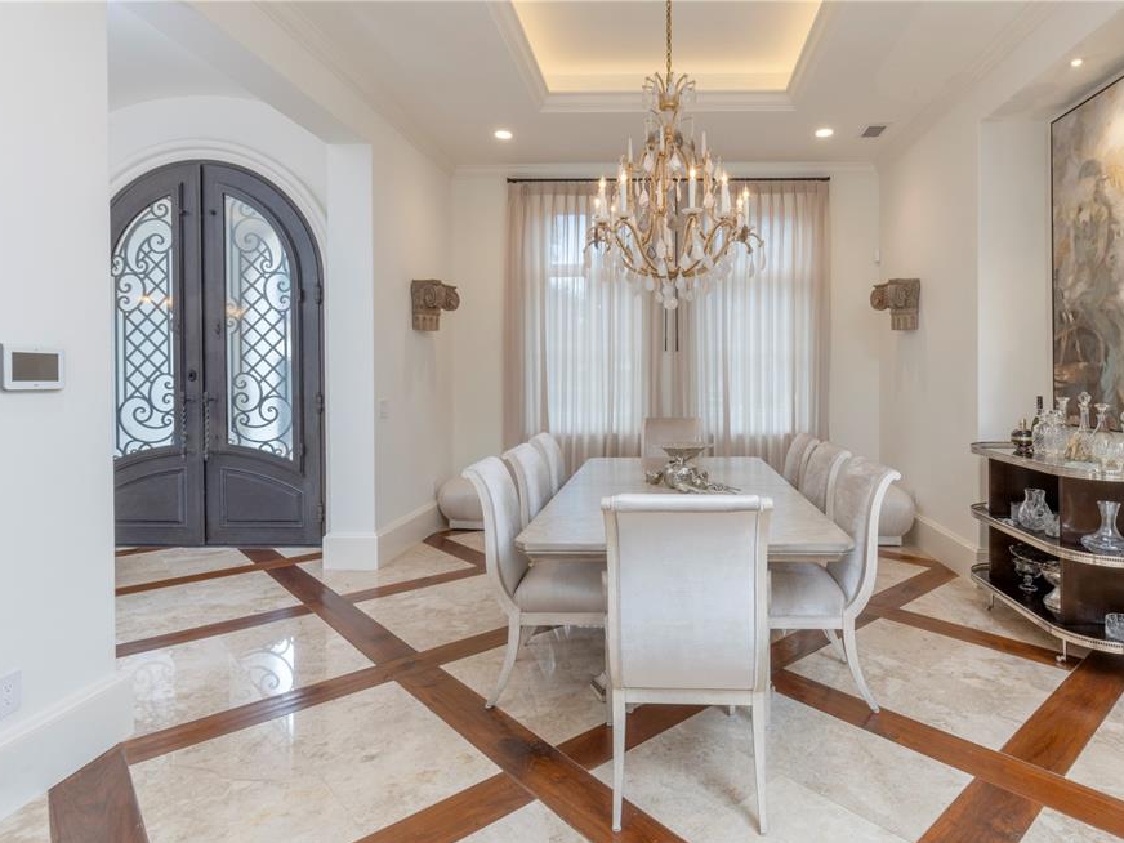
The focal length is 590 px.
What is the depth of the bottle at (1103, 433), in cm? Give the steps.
Edge pixels: (1100, 403), (1103, 471)
True size ≈ 32.2 cm
Size in the image = √((1103 − 1100)² + (471 − 403)²) = 68 px
Depth = focal length × true size / size in the image = 590 × 32.2 / 68 = 279.4 cm
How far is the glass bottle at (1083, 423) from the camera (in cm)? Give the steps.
Edge pixels: (1083, 391), (1081, 461)
True size ≈ 35.0 cm
Size in the image = √((1083 − 1081)² + (461 − 391)²) = 70 px
Depth = focal length × true size / size in the image = 590 × 35.0 / 70 = 295.0 cm
